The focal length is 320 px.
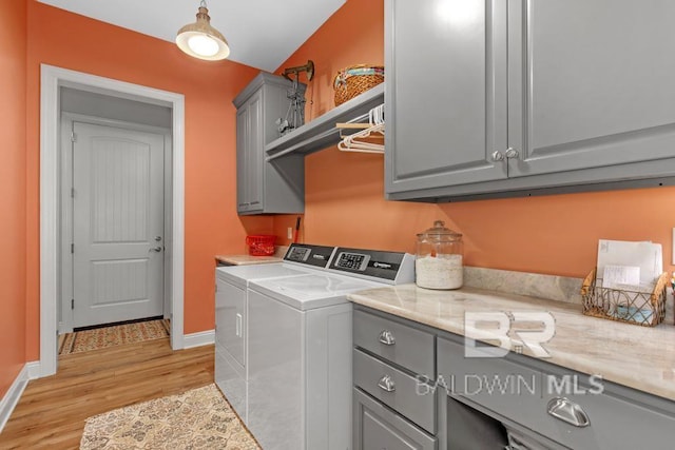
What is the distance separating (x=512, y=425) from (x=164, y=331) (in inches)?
145

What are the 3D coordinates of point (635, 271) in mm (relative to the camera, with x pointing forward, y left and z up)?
(1000, -920, -143)

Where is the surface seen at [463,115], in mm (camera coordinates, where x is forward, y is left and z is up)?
(1185, -461, 401)

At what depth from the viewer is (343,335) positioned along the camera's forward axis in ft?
4.51

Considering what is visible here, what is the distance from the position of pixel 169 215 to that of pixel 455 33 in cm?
375

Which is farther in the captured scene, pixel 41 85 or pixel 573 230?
pixel 41 85

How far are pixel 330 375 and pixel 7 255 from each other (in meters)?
2.18

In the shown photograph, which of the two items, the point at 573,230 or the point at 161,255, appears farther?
the point at 161,255

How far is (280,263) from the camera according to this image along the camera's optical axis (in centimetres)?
263

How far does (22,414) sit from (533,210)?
3.06 m

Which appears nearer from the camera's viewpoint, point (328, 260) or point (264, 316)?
point (264, 316)

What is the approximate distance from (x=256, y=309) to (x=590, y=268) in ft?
4.75

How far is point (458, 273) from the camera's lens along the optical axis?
147cm

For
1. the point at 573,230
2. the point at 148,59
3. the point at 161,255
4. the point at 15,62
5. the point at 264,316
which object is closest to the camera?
the point at 573,230

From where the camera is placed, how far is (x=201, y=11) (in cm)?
187

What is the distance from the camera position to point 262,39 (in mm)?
2861

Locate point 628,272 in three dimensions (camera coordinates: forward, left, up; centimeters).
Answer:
(101, -90, -15)

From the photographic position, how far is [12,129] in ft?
6.83

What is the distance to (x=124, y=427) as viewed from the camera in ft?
6.09

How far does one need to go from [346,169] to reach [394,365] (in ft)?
4.85

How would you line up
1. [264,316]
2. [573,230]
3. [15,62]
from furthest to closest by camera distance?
1. [15,62]
2. [264,316]
3. [573,230]

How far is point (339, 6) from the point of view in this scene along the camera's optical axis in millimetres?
2451

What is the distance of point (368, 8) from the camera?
2.17m
